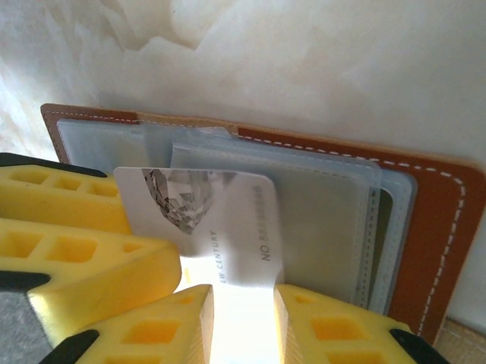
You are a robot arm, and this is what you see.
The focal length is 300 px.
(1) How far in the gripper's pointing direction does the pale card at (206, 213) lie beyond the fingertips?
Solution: Approx. 0.6 centimeters.
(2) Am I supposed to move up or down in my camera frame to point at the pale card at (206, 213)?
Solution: Up.
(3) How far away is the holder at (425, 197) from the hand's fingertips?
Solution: Approx. 5.9 centimeters.
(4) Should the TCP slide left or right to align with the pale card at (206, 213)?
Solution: Left.
